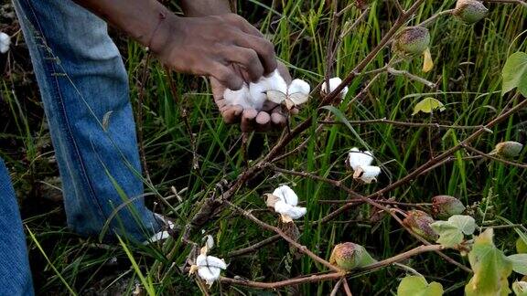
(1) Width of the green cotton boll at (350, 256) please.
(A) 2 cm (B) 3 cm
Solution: (B)
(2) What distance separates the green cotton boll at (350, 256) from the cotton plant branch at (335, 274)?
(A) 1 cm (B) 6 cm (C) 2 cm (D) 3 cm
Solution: (B)
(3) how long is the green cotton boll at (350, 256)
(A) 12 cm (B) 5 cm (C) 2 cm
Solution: (B)
